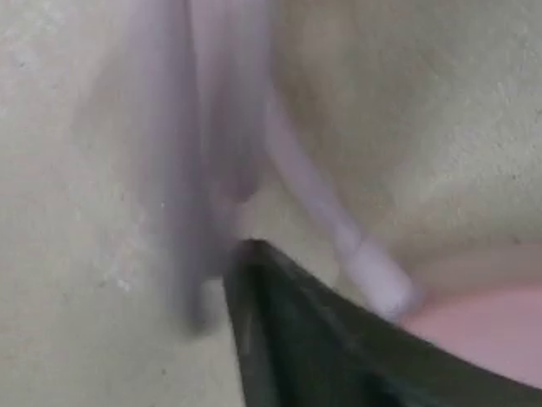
Operator: Guess how far the surface at column 37, row 302 is from the lens. Roughly is fine.
Robot: 21 centimetres
Operator: Guess how far the surface at column 537, row 17 is from the lens. Roughly is fine.
Robot: 17 centimetres
Operator: Guess how far the surface at column 9, row 264 is from the lens. Roughly is fine.
Robot: 21 centimetres
Operator: Guess how far the surface at column 55, row 353 is from the lens. Roughly is fine.
Robot: 21 centimetres
Operator: Guess how far the surface at column 452, row 328 is from the lens. Roughly is fine.
Robot: 19 centimetres
